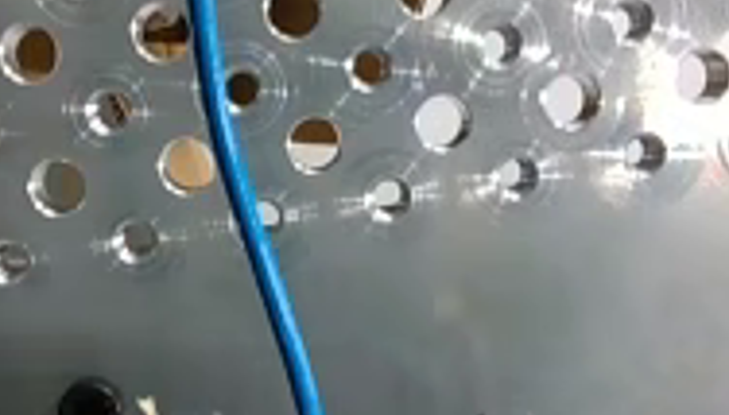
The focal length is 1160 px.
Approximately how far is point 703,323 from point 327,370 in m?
0.061

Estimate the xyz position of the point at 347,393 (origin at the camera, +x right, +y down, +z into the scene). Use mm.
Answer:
(-3, 30, 186)

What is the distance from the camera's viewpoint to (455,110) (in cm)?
18.3

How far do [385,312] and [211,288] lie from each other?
0.028 meters

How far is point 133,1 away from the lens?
0.177m

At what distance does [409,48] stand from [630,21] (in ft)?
0.111

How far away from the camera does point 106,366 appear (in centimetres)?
18.2

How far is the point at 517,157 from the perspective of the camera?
184 millimetres

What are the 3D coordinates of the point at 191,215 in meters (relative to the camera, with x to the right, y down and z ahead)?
(-0.027, 0.001, 0.181)

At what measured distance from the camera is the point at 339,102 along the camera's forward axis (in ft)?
0.594

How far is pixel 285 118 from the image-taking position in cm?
18.1

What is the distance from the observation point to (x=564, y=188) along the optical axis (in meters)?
0.185

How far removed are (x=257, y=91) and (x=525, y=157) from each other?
0.140 feet

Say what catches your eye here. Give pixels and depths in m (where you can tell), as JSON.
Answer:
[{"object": "perforated table", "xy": [668, 87], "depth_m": 0.185}, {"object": "blue cable", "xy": [234, 168]}]

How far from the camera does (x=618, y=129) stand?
18.5 centimetres
